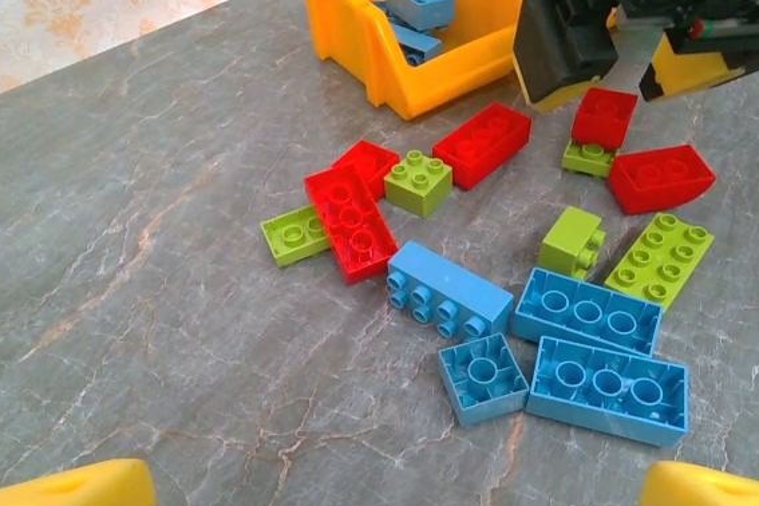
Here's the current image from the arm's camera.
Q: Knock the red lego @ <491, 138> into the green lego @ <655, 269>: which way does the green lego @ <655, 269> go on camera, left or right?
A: right
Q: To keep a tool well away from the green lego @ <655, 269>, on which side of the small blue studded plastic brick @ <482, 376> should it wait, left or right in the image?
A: left
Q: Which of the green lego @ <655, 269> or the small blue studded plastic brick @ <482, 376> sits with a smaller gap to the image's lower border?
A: the small blue studded plastic brick
